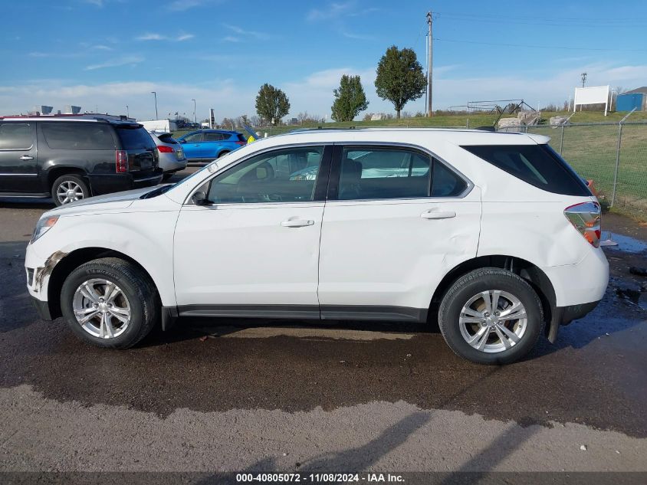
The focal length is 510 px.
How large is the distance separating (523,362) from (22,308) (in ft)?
15.9

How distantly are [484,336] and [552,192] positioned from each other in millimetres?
1202

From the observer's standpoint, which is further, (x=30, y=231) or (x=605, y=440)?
(x=30, y=231)

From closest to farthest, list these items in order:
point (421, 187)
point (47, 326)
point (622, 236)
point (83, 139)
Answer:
point (421, 187) → point (47, 326) → point (622, 236) → point (83, 139)

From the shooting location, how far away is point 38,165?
33.7 feet

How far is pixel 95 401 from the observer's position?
352 cm

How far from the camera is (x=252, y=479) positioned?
2.74m

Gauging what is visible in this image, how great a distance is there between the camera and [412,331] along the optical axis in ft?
15.6

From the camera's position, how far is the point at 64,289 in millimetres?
4201

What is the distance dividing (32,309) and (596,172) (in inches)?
650

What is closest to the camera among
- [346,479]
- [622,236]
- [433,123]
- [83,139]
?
[346,479]

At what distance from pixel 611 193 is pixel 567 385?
1062 cm

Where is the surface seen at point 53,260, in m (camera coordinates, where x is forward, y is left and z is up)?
(4.20, 2.21, -0.14)

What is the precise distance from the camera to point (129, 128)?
34.6 feet

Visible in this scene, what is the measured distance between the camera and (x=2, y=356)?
4.19 m

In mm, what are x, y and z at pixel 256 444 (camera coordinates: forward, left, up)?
(3036, 396, -1195)

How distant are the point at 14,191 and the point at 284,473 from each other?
400 inches

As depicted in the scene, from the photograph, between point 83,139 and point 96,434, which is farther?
point 83,139

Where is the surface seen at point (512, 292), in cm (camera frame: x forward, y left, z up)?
(387, -142, -38)

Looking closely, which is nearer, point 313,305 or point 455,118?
point 313,305

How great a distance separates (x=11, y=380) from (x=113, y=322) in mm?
838

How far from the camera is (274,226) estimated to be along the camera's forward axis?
3.94 m

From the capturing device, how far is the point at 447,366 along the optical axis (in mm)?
4046
